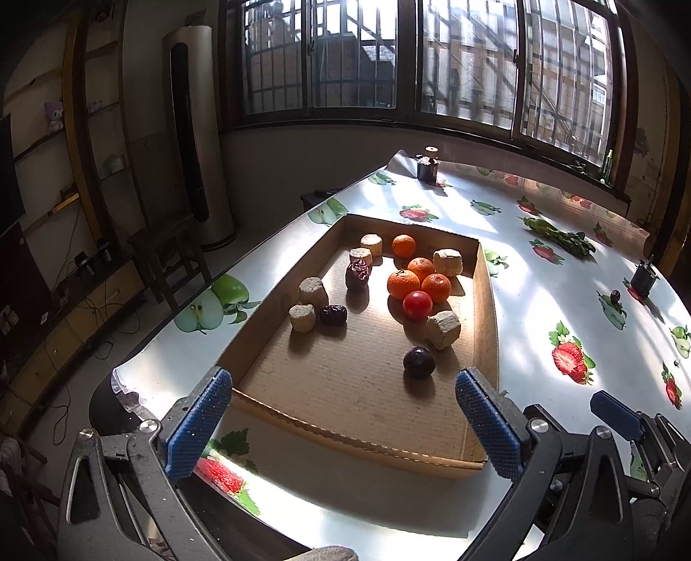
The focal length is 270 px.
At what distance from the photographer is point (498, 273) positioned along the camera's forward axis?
1.095 feet

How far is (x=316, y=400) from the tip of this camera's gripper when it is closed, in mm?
90

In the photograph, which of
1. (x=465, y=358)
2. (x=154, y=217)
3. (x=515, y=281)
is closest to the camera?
(x=465, y=358)

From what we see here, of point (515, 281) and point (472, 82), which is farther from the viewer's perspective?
point (472, 82)

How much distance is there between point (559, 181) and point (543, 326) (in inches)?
48.53

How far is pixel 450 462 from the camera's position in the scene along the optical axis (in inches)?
4.88

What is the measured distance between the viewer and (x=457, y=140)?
1.091m

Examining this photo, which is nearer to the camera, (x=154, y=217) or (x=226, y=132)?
(x=154, y=217)

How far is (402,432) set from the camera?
0.176 metres

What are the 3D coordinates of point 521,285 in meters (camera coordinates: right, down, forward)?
(0.249, -0.006, 0.312)

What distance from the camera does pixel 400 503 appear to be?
5.28 inches

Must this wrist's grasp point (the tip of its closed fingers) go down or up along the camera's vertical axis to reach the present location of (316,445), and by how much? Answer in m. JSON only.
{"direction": "down", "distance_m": 0.079}

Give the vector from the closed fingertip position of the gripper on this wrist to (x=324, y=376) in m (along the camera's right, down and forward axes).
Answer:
(-0.016, 0.038, 0.087)

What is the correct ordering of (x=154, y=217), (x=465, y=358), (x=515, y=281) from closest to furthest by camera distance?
(x=465, y=358) < (x=515, y=281) < (x=154, y=217)

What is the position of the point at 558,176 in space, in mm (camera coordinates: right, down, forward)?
(1079, -575, 914)

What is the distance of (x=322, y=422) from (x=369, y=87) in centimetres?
175.5

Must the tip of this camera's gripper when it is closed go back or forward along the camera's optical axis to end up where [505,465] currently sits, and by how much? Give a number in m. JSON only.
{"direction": "back", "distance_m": 0.072}

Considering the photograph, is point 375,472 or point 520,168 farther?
point 520,168

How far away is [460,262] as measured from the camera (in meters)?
0.307

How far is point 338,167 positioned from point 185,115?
1082 millimetres

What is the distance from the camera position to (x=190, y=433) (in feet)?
0.220

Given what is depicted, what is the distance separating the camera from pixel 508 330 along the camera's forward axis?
9.99 inches

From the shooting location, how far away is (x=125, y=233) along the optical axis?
4.254 feet

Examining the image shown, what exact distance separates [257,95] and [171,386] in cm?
215.7

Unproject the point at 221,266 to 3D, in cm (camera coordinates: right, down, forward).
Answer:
(-84.4, -16.5, 168.5)

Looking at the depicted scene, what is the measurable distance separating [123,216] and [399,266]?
1.842m

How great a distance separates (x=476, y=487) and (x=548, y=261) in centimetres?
40.1
